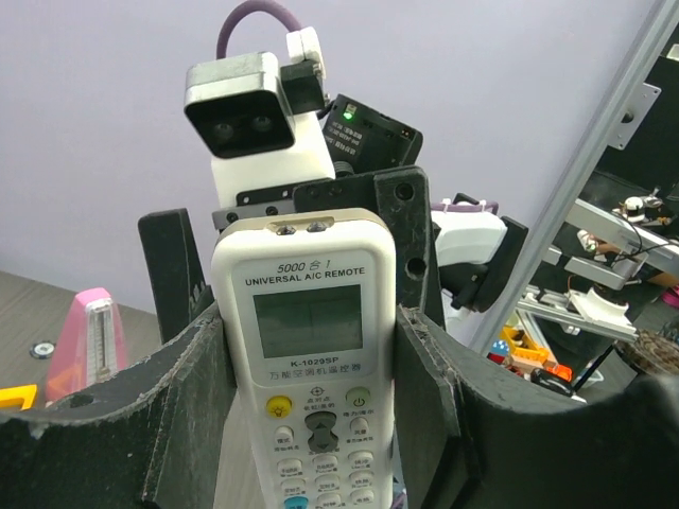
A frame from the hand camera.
Input: How far back from the lens is the surface at <66, 350> (cm)? Format: JSON
Output: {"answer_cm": 59}
Input: The surface at <38, 375> is how far from the camera (cm)? Format: JSON
Output: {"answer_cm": 68}
Input: Looking at this photo, what's the depth of the surface at <42, 336> (cm)? Format: JSON
Output: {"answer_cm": 74}
Input: Who's closer to the camera, the surface at <255, 146> or the surface at <210, 192>? Format: JSON
Output: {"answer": "surface at <255, 146>"}
Input: Q: distance between the surface at <42, 336> and the surface at <210, 192> (cm)? Format: JSON
Output: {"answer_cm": 37}
Input: What distance separates the surface at <189, 172> from the camera (cm)? Format: JSON
Output: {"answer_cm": 78}
Input: Would the surface at <122, 158> be more than 30 centimetres from the camera in this shot? Format: JSON
Output: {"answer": true}
Input: How far would I have to move to get from the surface at <38, 375> to the surface at <189, 172> in a straight line (cm)? Format: JSON
Output: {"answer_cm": 40}
